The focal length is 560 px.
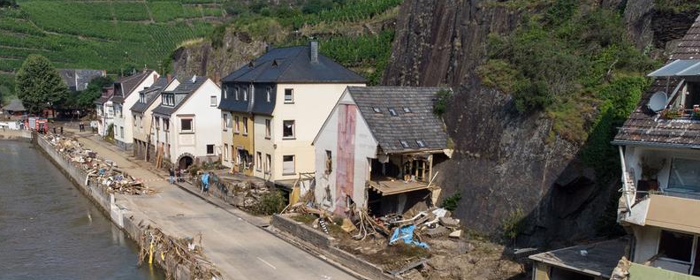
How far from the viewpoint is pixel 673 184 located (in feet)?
47.4

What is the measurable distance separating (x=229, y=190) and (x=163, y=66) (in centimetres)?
4816

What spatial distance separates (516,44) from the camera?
83.7 feet

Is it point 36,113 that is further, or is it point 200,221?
point 36,113

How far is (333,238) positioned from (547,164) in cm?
913

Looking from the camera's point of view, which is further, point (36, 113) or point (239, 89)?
point (36, 113)

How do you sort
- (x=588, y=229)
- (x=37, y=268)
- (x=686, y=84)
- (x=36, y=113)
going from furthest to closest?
(x=36, y=113) > (x=37, y=268) > (x=588, y=229) > (x=686, y=84)

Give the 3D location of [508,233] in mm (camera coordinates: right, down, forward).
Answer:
(5947, 3517, 21233)

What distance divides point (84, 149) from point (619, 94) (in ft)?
157

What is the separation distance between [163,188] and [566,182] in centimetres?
2656

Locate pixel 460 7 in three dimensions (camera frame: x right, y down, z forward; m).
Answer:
(6.64, -7.95, 33.85)

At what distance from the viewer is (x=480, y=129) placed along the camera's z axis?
24.3 m

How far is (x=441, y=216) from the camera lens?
23702 millimetres

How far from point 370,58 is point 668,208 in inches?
1438

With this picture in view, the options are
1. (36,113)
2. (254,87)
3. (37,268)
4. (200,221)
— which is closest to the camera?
(37,268)

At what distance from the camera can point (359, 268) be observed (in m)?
21.4

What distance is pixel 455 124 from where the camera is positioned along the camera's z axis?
25893mm

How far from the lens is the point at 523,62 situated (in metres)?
24.1

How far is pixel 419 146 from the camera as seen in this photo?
81.5 feet

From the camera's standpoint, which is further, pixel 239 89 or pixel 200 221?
pixel 239 89

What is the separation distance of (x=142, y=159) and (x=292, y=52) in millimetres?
20347

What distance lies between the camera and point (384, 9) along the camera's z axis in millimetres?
58237

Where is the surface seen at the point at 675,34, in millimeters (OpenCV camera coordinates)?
(13011, -4204, 22828)
